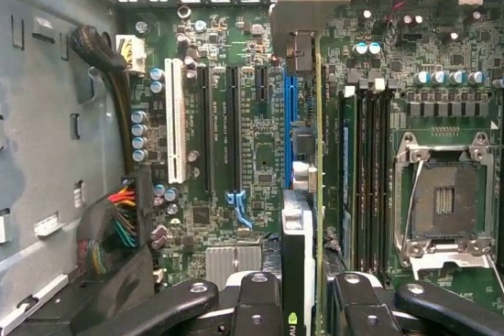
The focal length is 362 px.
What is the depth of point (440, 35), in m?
0.26
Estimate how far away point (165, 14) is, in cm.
25.6
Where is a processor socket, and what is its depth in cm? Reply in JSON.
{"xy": [443, 200], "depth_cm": 27.2}
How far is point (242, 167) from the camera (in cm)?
26.6
